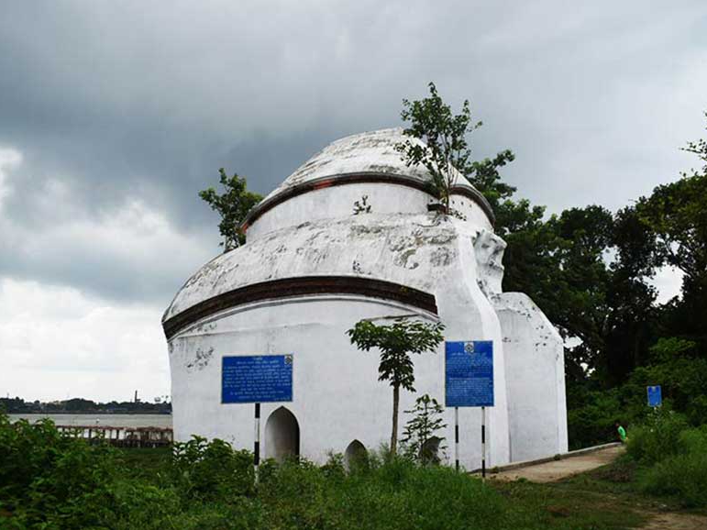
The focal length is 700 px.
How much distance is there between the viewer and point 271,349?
11.8m

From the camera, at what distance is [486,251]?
12.6 m

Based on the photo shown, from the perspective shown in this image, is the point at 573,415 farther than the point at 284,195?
Yes

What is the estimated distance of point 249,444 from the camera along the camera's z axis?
11.8 m

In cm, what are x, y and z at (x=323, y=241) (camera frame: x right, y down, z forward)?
(-54, -42, 1251)

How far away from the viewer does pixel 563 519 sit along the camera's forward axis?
6.24 m

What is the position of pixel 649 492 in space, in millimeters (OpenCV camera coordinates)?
(3355, 2581, 7907)

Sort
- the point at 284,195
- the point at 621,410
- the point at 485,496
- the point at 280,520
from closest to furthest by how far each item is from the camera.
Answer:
1. the point at 280,520
2. the point at 485,496
3. the point at 284,195
4. the point at 621,410

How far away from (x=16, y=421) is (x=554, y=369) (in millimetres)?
8872

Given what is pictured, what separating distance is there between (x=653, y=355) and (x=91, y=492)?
67.1ft

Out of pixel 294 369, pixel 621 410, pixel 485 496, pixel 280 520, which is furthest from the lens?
pixel 621 410

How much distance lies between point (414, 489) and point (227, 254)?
8883 mm

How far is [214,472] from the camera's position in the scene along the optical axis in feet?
21.9

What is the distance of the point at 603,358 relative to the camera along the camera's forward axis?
81.2ft

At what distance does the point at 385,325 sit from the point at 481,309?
1842mm

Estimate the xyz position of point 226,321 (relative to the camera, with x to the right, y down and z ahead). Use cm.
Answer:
(-221, 99, 1234)

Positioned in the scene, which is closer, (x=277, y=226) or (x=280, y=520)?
(x=280, y=520)

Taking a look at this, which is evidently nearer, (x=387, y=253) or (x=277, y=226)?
(x=387, y=253)

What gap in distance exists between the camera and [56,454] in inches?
204

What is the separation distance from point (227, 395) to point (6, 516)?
3220 mm

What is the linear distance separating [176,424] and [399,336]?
18.5 ft

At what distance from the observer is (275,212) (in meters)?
14.9

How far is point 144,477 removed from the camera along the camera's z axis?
659 centimetres
